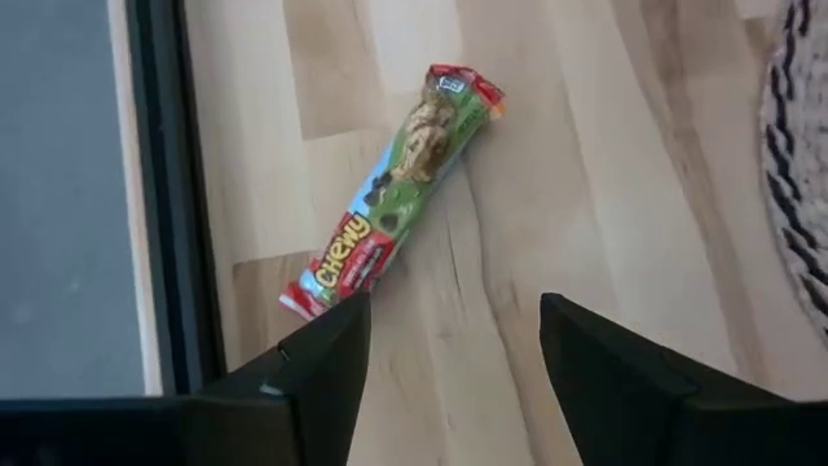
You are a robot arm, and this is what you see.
Could you estimate how far the black frame rail at <162, 194> is from the fingertips of the gripper? (Unit: inches) Round it. Just the number.
=> 6
Would the lone granola bar at <395, 194> remain out ahead of the end effector after it moves 6 inches forward?
=> no
Hey, is the hand aimed at the lone granola bar at <395, 194> to within about 2 inches?
=> yes
